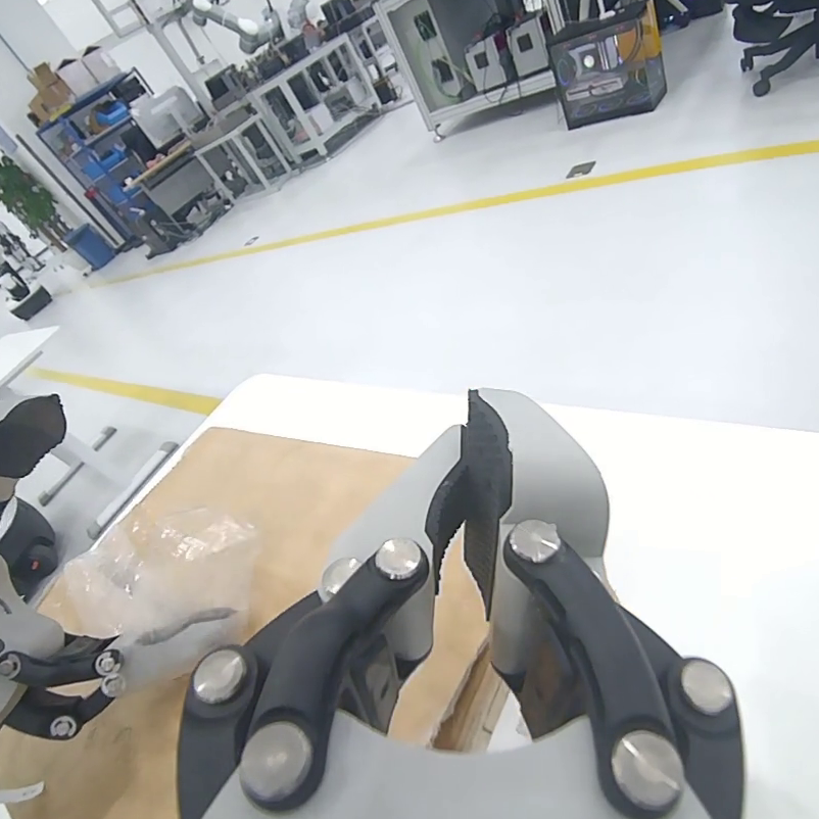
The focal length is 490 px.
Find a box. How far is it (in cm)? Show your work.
Location: (608, 64)
Edge pixels: (555, 77), (661, 52)
Apparent size = √((661 − 555)² + (77 − 52)²) = 109 px
Actual size ≈ 50.8 cm
Depth = focal length × actual size / apparent size = 490 × 50.8 / 109 = 228.4 cm
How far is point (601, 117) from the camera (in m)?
2.397
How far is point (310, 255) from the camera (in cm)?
288.3
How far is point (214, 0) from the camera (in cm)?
375.5
